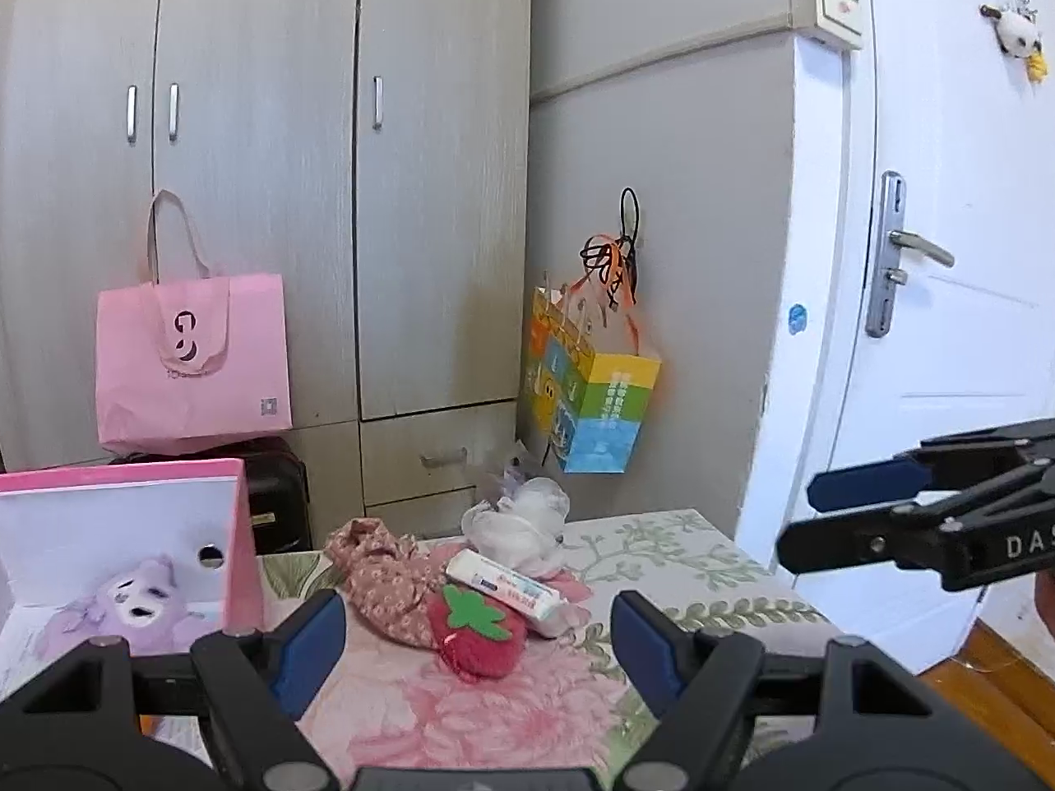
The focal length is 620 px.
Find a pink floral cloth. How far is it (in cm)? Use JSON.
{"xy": [383, 576], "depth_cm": 38.8}
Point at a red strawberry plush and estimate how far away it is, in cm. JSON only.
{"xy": [478, 638], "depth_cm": 36.0}
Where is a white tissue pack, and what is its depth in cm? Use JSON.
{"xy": [515, 593], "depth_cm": 38.4}
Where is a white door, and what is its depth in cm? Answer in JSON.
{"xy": [959, 321], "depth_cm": 72.7}
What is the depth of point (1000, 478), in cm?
14.4
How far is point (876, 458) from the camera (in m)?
0.772
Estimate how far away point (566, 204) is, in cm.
107.6
